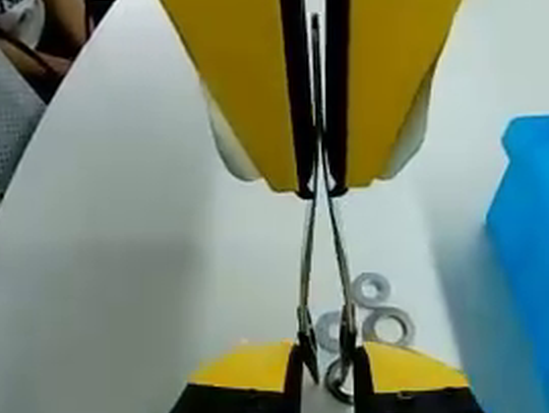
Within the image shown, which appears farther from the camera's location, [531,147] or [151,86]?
[151,86]

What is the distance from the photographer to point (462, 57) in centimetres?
25.5

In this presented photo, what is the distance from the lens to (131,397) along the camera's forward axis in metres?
0.138

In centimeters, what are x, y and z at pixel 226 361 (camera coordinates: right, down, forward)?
(-1.2, 3.6, 9.7)

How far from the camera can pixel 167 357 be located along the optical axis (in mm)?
148

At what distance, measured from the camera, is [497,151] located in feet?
0.656

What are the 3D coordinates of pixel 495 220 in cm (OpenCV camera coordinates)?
(9.0, 0.8, 16.1)

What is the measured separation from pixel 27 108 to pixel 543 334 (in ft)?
0.963

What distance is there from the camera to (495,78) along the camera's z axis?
0.239m

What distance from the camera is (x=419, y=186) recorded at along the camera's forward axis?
0.190 metres

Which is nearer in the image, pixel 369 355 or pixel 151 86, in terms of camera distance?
pixel 369 355

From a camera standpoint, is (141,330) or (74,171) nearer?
(141,330)

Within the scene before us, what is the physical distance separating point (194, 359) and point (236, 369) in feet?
0.197

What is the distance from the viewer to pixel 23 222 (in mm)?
188

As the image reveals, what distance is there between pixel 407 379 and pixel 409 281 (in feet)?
0.262

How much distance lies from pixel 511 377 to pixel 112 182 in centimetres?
19.3

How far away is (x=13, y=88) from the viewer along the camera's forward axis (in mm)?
225

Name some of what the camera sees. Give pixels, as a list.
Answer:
- tweezers (312, 200)
